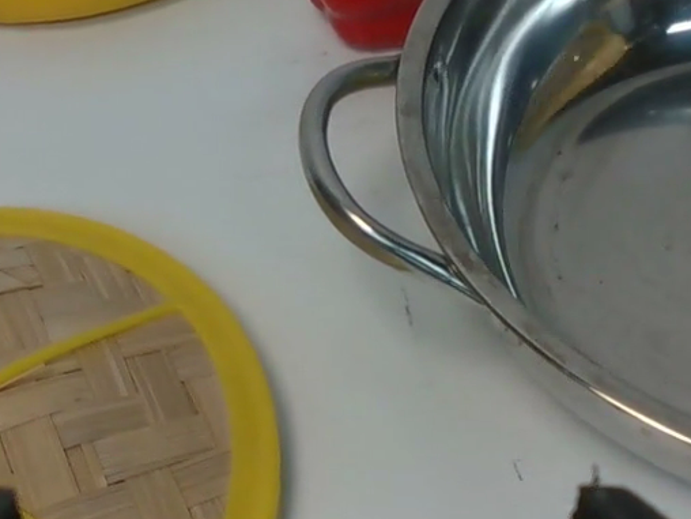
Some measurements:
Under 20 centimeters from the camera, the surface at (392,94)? No.
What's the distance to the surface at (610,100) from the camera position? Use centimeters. Looks like 47.6 centimeters.
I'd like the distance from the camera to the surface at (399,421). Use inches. That's 15.7 inches.
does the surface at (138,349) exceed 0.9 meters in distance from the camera No.
